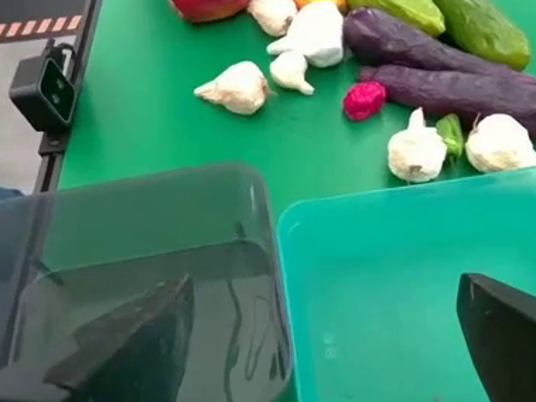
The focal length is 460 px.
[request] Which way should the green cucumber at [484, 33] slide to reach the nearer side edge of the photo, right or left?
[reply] Right.
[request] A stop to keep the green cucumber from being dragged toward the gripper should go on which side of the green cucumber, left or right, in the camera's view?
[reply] Left.
